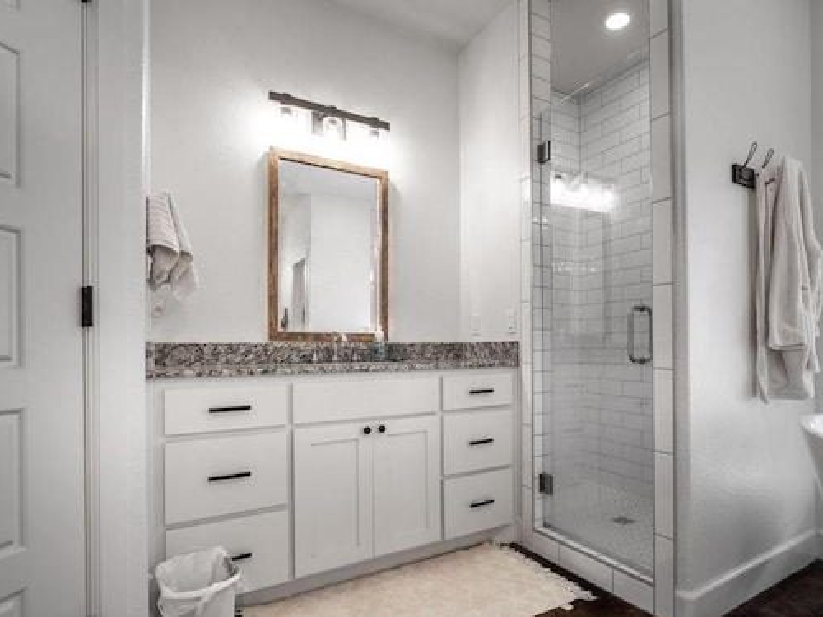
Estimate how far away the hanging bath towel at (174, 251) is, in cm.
157.4
